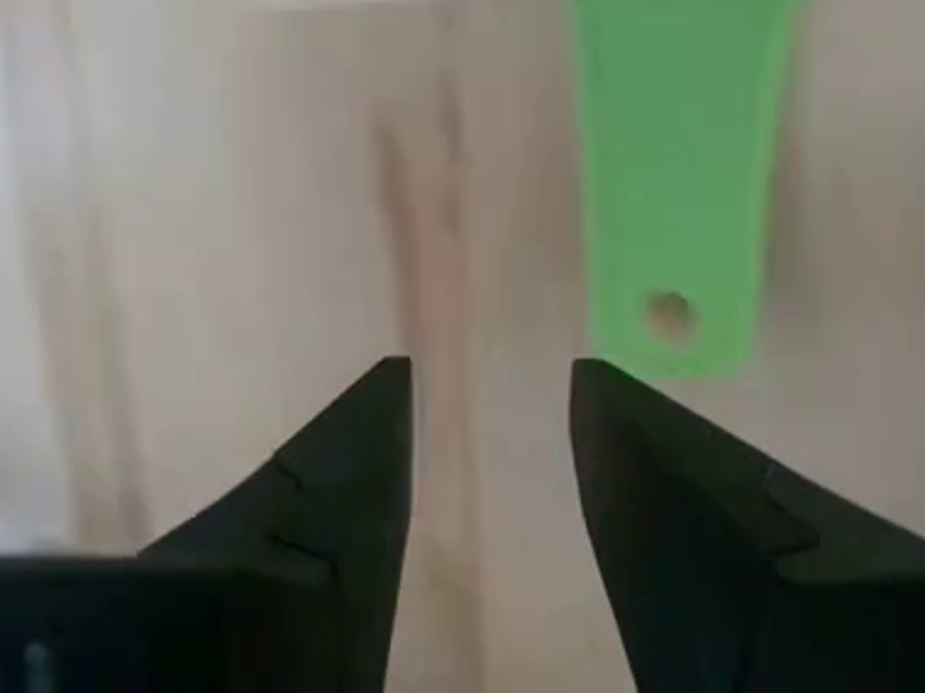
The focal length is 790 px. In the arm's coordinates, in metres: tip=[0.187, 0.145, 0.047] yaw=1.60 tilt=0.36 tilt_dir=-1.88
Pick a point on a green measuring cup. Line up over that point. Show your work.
Green measuring cup: pixel (687, 79)
Going straight down, the gripper lands at: (567, 285)
Offset right in the picture ≈ 0.020 m
Offset up in the picture ≈ 0.042 m
Picture right, in the arm's axes = (cos(yaw), sin(yaw)) = (cos(1.60), sin(1.60)) = (-0.029, 1.000)
Picture up, in the arm's axes = (-sin(yaw), cos(yaw)) = (-1.000, -0.029)
Move = offset right × picture right + offset up × picture up = 0.020 × (-0.029, 1.000) + 0.042 × (-1.000, -0.029) = (-0.043, 0.019) m
New position = tip + move = (0.187, 0.145) + (-0.043, 0.019) = (0.144, 0.164) m
Distance to move = √((-0.043)² + 0.019²) = 0.047 m
Lined up before moving (within 0.02 m)? 0.047 ≥ 0.02, so no
